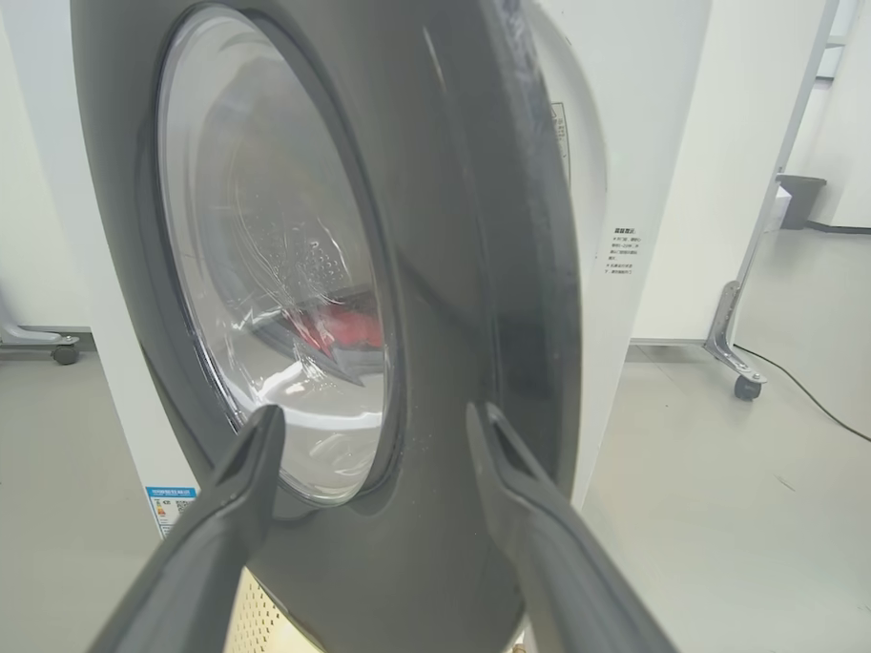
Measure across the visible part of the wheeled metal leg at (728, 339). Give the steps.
Actual size ≈ 22.5 cm
Opposite edges: (719, 302), (744, 399)
Size in pixels = √((744 - 719)² + (399 - 302)²) = 100 px
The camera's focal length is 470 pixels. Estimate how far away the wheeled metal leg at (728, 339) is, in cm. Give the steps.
Distance from the camera = focal length · actual size / size in pixels = 470 · 22.5 / 100 = 105.8 cm
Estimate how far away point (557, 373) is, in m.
0.114
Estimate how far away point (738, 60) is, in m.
0.829
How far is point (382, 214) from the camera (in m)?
0.130
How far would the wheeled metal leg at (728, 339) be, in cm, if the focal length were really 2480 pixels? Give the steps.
Distance from the camera = focal length · actual size / size in pixels = 2480 · 22.5 / 100 = 558.0 cm
